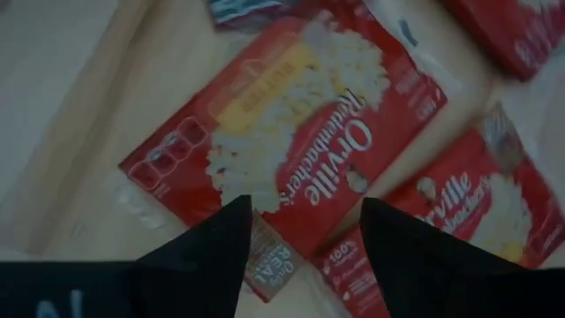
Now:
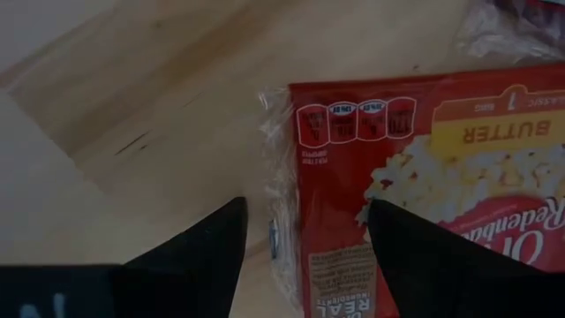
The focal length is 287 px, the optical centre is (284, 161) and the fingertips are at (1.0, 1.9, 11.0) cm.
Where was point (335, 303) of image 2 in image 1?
[263, 267]
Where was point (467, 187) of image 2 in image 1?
[275, 133]
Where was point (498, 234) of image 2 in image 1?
[329, 142]
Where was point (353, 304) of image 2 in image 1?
[277, 258]
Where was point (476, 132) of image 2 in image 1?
[249, 101]
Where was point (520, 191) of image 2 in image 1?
[314, 108]
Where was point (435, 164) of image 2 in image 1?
[240, 137]
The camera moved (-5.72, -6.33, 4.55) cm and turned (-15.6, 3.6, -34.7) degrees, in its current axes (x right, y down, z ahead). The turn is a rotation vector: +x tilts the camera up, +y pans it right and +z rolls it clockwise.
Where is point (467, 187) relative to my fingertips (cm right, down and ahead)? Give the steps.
Same point in image 1: (275, 133)
Lens distortion: small
With the camera's turn undone = (275, 133) rotated by (15.6, -3.6, 34.7) degrees = (300, 49)
Disparity in x = 300 − 467 = -167 px
Pixels from centre = 300 − 284 = 16 px
Depth = (focal length × move right − pixels from centre × move ahead) / disparity = (287 × (-5.72) − 16 × 4.55) / (-167) = (-1641.64 − 72.8) / (-167) = -1714.44 / (-167) = 10.3 cm
Right of the camera = (x − centre x) × depth / focal length = (467 − 284) × 10.3 / 287 = 6.6 cm
Down from the camera = (y − centre y) × depth / focal length = (187 − 161) × 10.3 / 287 = 0.9 cm
Offset = (right, down, depth) − fingertips = (6.6, 0.9, 10.3) − (1.0, 1.9, 11.0) = (5.6, -1.0, -0.7) cm
Would closing now pinch that exact spot? no
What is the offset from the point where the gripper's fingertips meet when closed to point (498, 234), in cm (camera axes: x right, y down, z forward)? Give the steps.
Same point in image 1: (329, 142)
Lens distortion: small
With the camera's turn undone = (329, 142) rotated by (15.6, -3.6, 34.7) degrees = (340, 91)
Disparity in x = 340 − 498 = -158 px
Pixels from centre = 340 − 284 = 56 px
Depth = (focal length × move right − pixels from centre × move ahead) / disparity = (287 × (-5.72) − 56 × 4.55) / (-158) = (-1641.64 − 254.8) / (-158) = -1896.44 / (-158) = 12.0 cm
Right of the camera ≈ 9.1 cm
Down from the camera ≈ 3.1 cm
Offset = (right, down, depth) − fingertips = (9.1, 3.1, 12.0) − (1.0, 1.9, 11.0) = (8.1, 1.2, 1.0) cm
Would closing now pinch that exact spot? no
